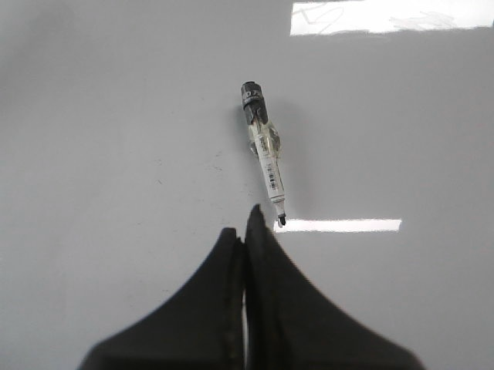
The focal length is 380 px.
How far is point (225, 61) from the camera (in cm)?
38.9
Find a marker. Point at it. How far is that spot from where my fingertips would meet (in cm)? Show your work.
Where the fingertips would meet: at (246, 277), depth ≈ 11.6 cm
Marker: at (264, 150), depth ≈ 34.3 cm
Forward = object depth - fingertip depth = 34.3 - 11.6 = 22.7 cm
Right of the fingertips ≈ 1.6 cm
Down from the fingertips ≈ -5.0 cm
Distance = √(forward² + right² + down²) = √(22.7² + 1.6² + (-5.0)²) = 23.3 cm
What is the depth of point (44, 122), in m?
0.373
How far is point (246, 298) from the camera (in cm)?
11.1
